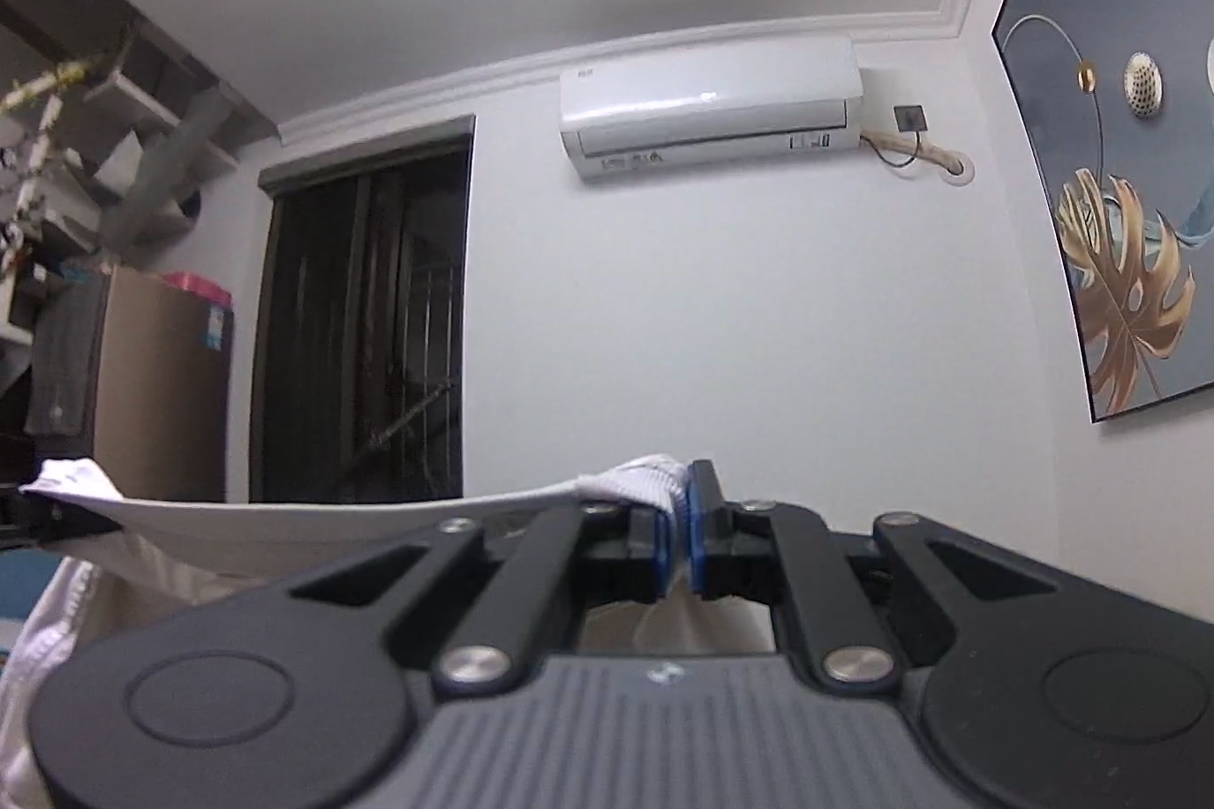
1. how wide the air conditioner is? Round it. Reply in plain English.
Side to side, the width of the air conditioner is about 1 foot.
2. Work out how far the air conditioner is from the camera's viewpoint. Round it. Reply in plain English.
In camera coordinates, the air conditioner has a depth of 5 feet.
